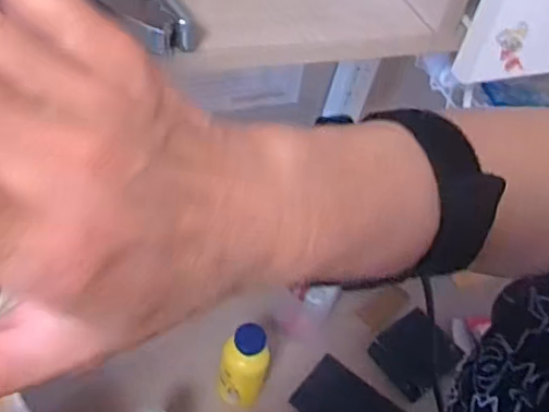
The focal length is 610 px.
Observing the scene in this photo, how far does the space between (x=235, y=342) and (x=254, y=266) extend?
544 mm

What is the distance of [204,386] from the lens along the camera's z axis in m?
0.791

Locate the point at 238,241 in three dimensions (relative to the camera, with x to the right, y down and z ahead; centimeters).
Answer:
(-1.1, 1.1, 18.7)

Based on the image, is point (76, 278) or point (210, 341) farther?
point (210, 341)

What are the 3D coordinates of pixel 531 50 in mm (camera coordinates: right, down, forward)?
(188, -115, 466)

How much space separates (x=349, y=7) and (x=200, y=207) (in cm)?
34.7

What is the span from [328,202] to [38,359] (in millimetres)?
102

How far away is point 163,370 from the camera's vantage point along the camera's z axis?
798 mm

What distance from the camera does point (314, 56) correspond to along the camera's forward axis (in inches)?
17.66

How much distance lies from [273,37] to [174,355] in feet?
1.627

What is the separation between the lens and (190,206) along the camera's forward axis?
0.564 ft

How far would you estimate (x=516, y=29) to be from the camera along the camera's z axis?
1.454 feet

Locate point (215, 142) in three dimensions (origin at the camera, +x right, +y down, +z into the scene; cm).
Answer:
(-1.8, -2.0, 18.9)

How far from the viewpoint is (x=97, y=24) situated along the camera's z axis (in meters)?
0.167

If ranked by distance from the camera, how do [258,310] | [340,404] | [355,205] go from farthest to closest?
[258,310] → [340,404] → [355,205]

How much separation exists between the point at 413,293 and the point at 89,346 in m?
0.802

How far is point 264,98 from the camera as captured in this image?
83.4cm

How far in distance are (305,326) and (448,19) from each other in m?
0.495

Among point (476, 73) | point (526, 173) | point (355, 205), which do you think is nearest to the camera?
point (355, 205)

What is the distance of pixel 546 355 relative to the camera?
0.271m

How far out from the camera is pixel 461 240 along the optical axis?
0.805ft

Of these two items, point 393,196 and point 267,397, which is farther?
point 267,397

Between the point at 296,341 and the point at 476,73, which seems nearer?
the point at 476,73
